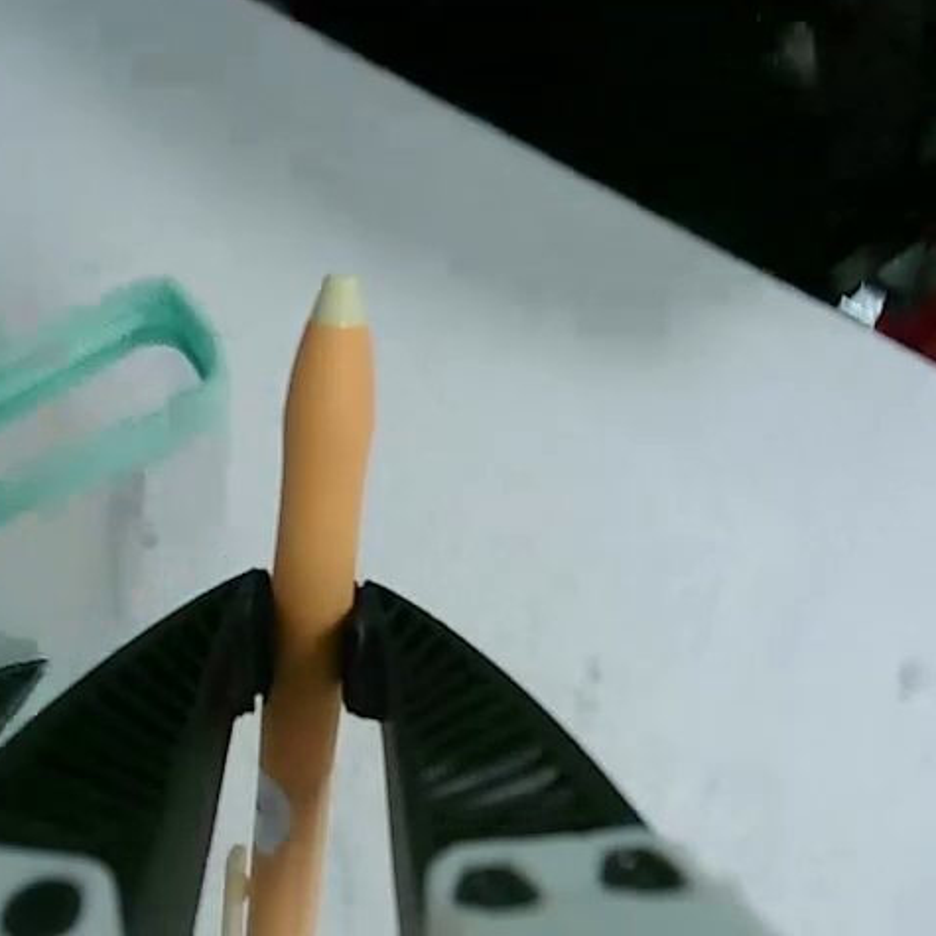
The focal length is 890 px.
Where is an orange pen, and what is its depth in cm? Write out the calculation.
Location: (326, 505)
Edges: (275, 604), (350, 609)
Size in pixels = √((350 - 275)² + (609 - 604)²) = 75 px
Real size ≈ 1.1 cm
Depth = focal length · real size / size in pixels = 890 · 1.1 / 75 = 13.1 cm
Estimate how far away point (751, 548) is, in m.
0.389
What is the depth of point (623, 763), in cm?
35.0
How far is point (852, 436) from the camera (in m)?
0.415
